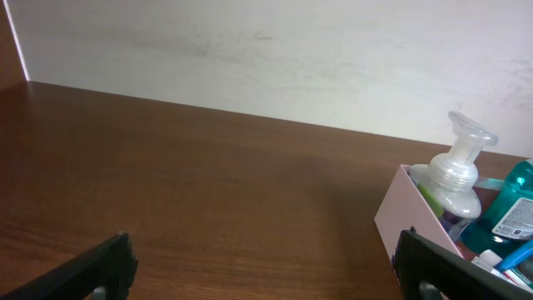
fingertip-to-teal bottle distance - 364 millimetres
